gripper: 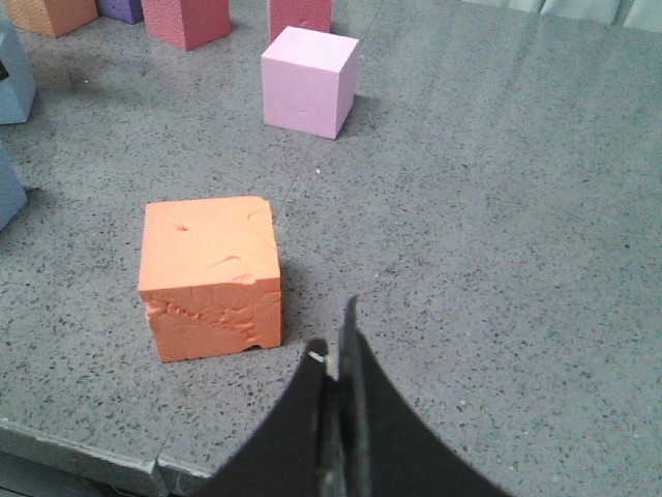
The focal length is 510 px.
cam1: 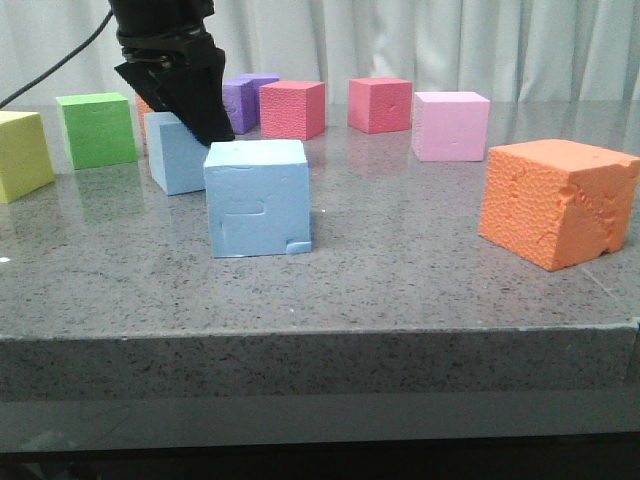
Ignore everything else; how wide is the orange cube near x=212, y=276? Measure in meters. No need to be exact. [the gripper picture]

0.06

